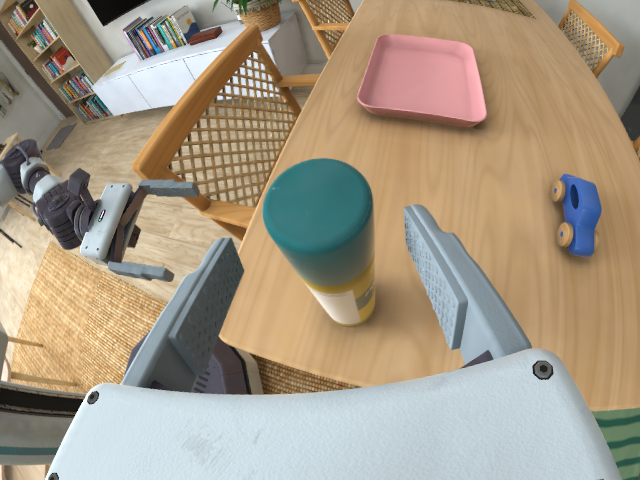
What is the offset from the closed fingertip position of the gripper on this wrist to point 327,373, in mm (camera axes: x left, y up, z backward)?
(-9, -149, -149)

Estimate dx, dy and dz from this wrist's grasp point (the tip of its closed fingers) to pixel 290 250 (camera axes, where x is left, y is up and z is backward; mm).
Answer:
(13, -6, 16)

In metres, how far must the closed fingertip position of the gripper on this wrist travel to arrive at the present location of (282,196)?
0.028

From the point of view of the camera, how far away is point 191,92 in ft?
1.548

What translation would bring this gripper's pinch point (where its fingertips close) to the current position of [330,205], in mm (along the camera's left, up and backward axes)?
(-5, 15, 14)

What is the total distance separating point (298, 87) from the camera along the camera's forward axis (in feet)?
5.688

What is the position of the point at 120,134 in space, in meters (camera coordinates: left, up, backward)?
(1.782, 0.942, -2.027)

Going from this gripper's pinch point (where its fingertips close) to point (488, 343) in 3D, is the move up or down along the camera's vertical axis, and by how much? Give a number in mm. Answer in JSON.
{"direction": "down", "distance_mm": 26}

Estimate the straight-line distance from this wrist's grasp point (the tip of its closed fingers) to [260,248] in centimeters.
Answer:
24.7

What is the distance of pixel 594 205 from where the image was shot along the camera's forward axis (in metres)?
0.250

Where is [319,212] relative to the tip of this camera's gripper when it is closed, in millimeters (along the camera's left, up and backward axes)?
(0, 12, 15)

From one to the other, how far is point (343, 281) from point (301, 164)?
0.228 ft

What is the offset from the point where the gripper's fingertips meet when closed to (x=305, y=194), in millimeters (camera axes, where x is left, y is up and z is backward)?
(6, 21, 9)

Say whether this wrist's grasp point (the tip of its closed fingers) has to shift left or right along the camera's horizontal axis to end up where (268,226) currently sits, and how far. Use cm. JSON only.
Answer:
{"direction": "left", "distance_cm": 2.4}

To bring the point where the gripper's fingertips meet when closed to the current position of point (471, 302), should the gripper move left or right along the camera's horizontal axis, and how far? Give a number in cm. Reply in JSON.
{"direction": "right", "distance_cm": 4.2}

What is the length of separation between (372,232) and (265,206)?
0.056 meters

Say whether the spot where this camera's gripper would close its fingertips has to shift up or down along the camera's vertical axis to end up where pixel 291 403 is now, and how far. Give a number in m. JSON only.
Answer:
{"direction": "down", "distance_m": 0.029}

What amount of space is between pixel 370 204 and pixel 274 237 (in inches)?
1.84

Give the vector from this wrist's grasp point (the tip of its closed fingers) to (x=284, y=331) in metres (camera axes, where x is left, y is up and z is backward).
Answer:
(0.041, -0.108, -0.179)

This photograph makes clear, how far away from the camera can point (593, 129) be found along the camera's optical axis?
36.8 cm
